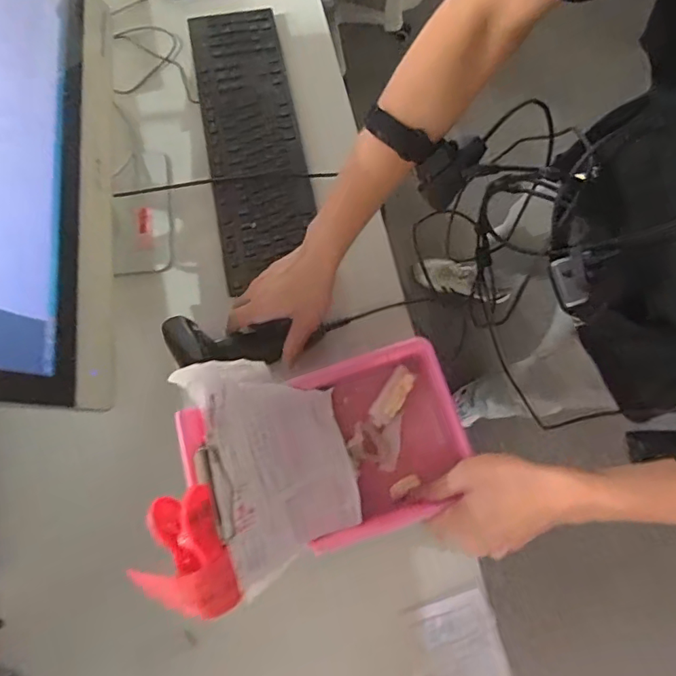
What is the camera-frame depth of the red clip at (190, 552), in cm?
30.8
